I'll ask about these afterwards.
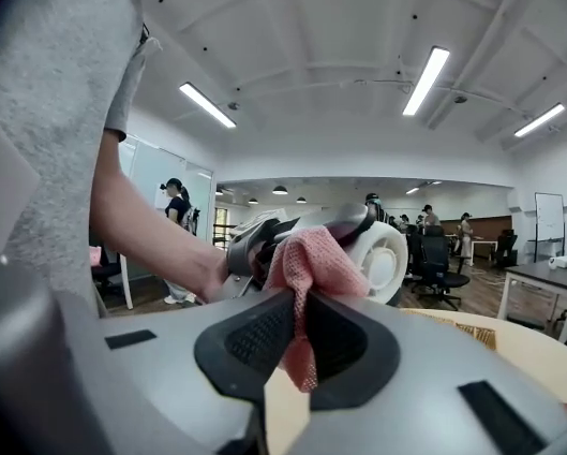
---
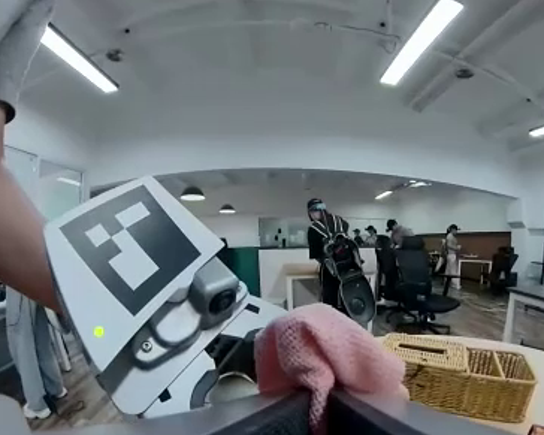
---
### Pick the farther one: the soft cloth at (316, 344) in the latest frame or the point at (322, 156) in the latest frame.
point at (322, 156) in the latest frame

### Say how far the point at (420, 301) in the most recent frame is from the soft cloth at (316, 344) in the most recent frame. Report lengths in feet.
8.1

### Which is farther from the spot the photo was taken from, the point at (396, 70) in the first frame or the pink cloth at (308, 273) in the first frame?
point at (396, 70) in the first frame

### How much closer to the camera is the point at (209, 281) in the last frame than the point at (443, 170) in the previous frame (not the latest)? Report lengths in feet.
7.4

